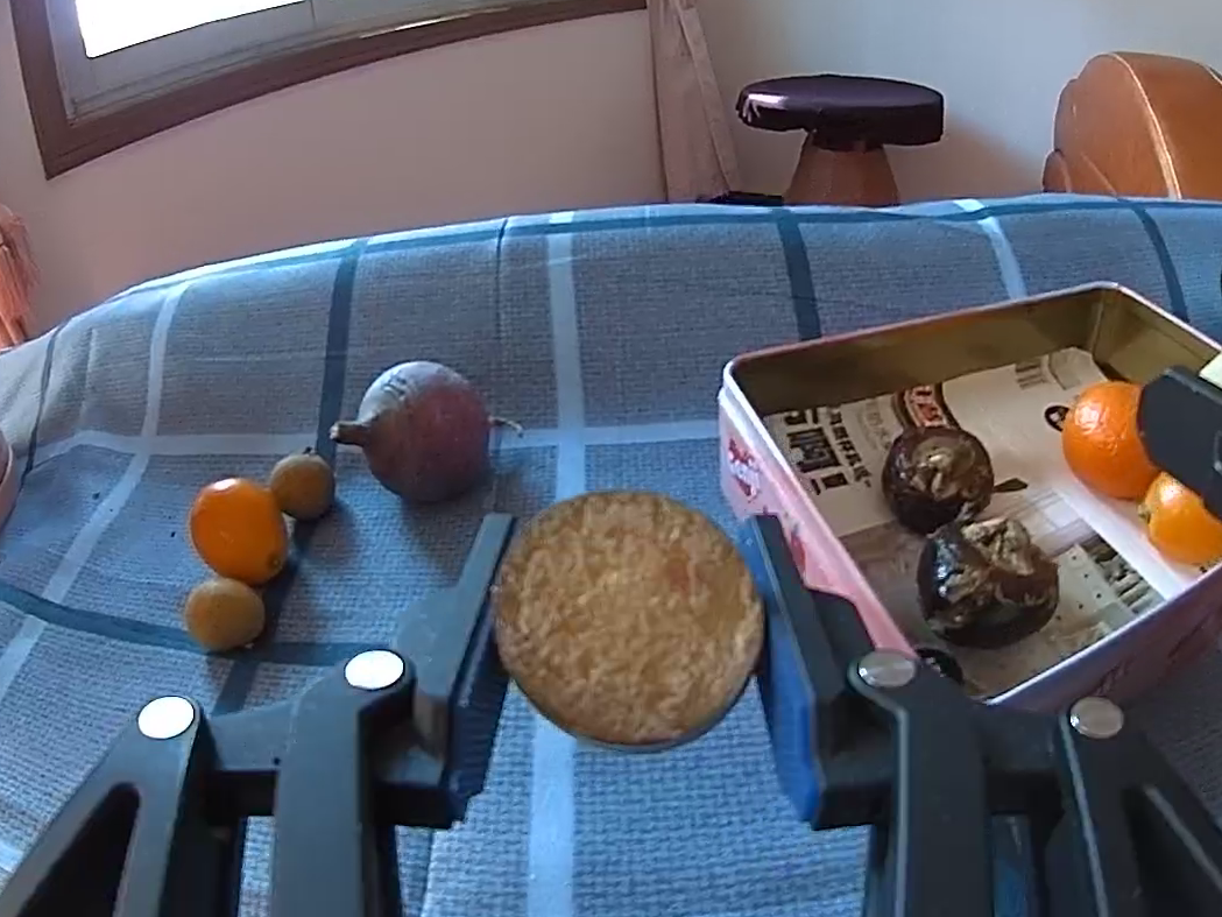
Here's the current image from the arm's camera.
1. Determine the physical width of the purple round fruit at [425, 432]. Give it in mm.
~54 mm
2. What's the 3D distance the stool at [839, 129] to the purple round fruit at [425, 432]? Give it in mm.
~1815 mm
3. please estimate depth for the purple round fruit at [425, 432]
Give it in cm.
~23.7 cm
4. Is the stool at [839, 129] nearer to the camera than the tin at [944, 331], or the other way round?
the tin
